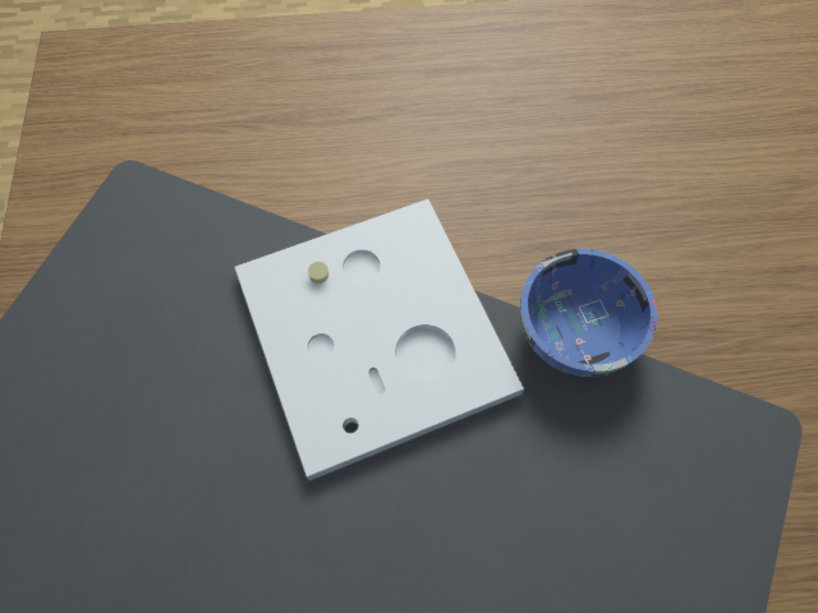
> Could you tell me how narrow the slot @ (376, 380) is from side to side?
about 0.6cm
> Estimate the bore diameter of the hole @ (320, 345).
about 1.8cm
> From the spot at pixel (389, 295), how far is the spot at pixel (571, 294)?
about 12.7cm
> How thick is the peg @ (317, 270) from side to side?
about 1.4cm
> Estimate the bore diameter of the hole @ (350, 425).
about 1.0cm
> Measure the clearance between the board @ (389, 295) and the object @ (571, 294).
about 1.7cm
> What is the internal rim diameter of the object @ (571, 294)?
about 7.8cm
